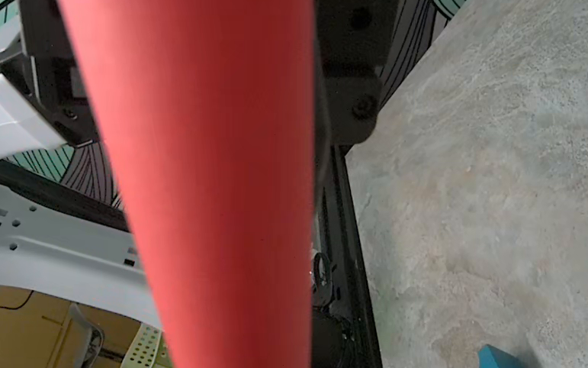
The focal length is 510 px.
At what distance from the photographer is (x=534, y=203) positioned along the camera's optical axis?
370mm

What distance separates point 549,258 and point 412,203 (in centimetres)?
16.4

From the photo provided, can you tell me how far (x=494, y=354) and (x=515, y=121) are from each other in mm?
182

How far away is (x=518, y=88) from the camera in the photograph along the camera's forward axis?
432mm

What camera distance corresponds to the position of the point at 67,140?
260 mm

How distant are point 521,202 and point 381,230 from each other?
0.537ft

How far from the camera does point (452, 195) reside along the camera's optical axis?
449mm

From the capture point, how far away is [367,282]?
512 millimetres

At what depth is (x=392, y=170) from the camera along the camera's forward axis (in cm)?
55.3

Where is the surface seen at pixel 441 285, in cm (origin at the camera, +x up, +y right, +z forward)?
(-7.4, 11.5, 41.7)

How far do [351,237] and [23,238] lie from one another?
331mm

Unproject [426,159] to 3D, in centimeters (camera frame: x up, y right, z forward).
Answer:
(2.2, 12.6, 50.5)

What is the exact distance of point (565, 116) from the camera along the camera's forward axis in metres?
0.38

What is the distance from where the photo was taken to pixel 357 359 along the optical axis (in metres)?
0.46

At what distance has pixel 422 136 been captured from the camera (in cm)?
52.8

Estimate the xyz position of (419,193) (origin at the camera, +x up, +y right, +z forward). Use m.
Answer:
(-0.008, 0.116, 0.495)
